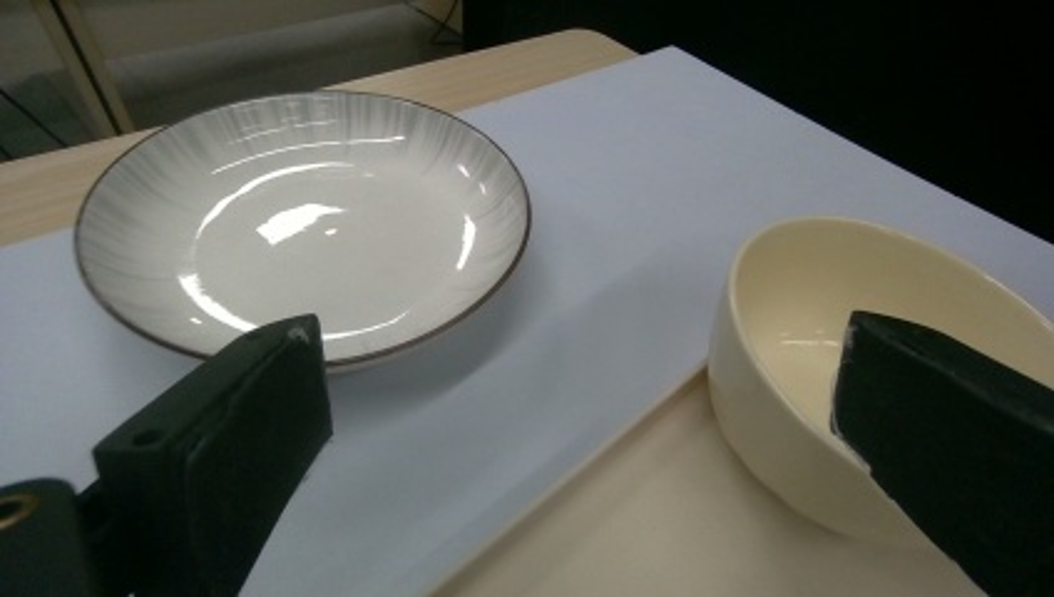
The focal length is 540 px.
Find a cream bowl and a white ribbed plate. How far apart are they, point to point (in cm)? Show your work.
Cream bowl: pixel (809, 361), depth ≈ 24.4 cm
White ribbed plate: pixel (311, 230), depth ≈ 25.3 cm
Difference in the image plane ≈ 23.7 cm
Depth difference = 25.3 − 24.4 = 0.9 cm
Total distance = √(difference in the image plane² + depth difference²) = √(23.7² + 0.9²) = 23.7 cm
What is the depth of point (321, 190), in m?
0.270
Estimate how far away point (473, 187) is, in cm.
27.5
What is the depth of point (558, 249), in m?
0.273
